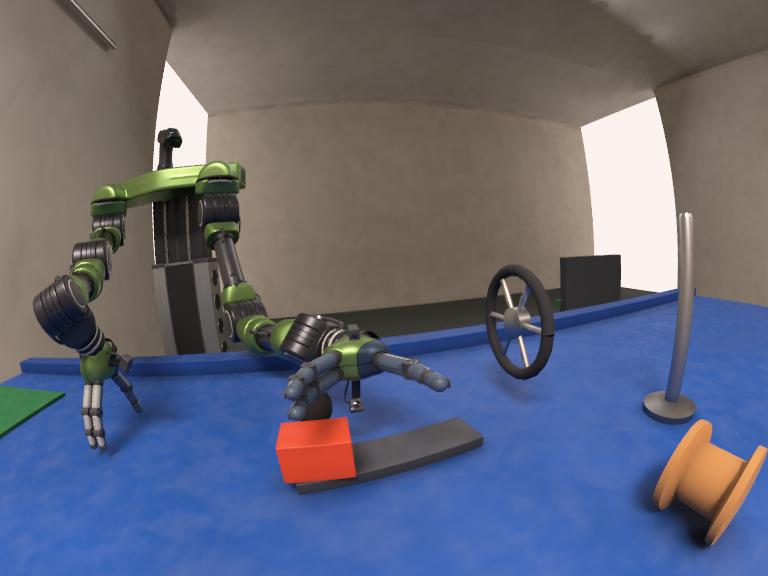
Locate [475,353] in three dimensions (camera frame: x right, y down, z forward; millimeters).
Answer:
(240, 172, 808)

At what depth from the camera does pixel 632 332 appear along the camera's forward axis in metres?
0.781

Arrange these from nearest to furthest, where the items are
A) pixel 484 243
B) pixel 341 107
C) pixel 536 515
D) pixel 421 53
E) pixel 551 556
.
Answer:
pixel 551 556 < pixel 536 515 < pixel 421 53 < pixel 341 107 < pixel 484 243

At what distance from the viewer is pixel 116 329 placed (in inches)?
81.84

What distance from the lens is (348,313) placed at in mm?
6036

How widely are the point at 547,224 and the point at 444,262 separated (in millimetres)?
2879

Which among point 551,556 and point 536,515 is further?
point 536,515

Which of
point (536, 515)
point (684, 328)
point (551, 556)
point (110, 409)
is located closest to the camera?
point (551, 556)

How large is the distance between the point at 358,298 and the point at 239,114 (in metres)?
4.522

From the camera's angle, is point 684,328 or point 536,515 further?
point 684,328

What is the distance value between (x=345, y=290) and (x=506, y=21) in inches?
213.03

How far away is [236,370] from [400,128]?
6.380 metres

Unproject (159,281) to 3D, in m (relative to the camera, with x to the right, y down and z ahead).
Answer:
(-0.838, -0.024, 0.998)

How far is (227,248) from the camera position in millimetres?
825

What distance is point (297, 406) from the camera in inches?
11.52

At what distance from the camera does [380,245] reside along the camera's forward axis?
622.0cm

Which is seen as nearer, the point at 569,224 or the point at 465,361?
the point at 465,361

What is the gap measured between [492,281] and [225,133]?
262.18 inches

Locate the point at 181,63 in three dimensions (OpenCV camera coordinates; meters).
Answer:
(-3.061, -3.394, 3.330)

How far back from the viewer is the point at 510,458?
366mm

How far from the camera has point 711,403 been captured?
0.327 metres

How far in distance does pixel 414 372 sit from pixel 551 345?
21.7cm

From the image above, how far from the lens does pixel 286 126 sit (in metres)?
5.619
